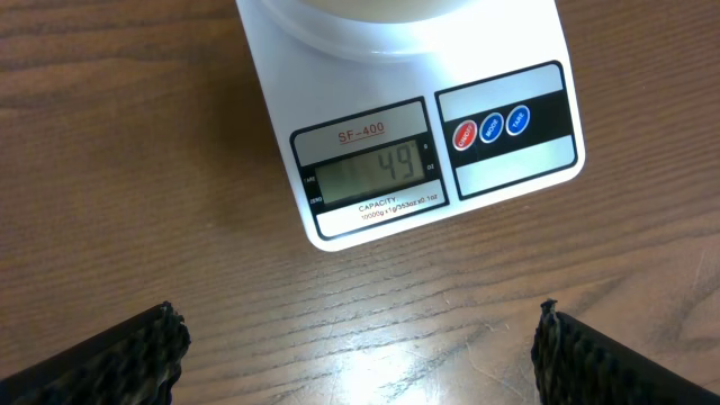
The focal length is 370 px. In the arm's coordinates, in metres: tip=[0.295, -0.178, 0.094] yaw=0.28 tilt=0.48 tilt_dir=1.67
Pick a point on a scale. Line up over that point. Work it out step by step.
Scale: at (423, 107)
Spot straight below the gripper: (342, 270)
Offset right in the image ≈ 0.037 m
Offset up in the image ≈ 0.082 m
Image right, in the arm's axes = (cos(yaw), sin(yaw)) = (cos(0.28), sin(0.28)) = (0.961, 0.276)
Image up, in the arm's axes = (-sin(yaw), cos(yaw)) = (-0.276, 0.961)
Move = offset right * image right + offset up * image up = 0.037 * (0.961, 0.276) + 0.082 * (-0.276, 0.961) = (0.013, 0.089) m
New position = tip + move = (0.295, -0.178) + (0.013, 0.089) = (0.308, -0.089) m
Length of the move = sqrt(0.013^2 + 0.089^2) = 0.090 m
Lined up before the move (within 0.02 m)? 0.090 >= 0.02, so no
